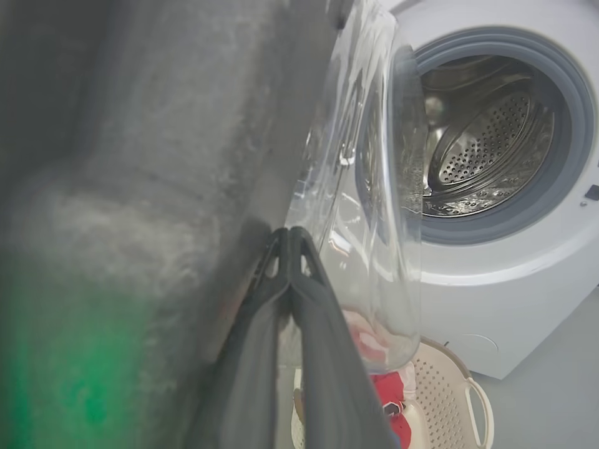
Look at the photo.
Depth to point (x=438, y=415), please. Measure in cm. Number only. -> 55.5
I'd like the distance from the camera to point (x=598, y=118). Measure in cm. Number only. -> 39.6
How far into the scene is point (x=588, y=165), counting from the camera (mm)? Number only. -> 428
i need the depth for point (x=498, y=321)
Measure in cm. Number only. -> 58.8
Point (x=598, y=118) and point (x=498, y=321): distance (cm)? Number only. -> 39.0
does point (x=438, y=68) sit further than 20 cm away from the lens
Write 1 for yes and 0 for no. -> 1
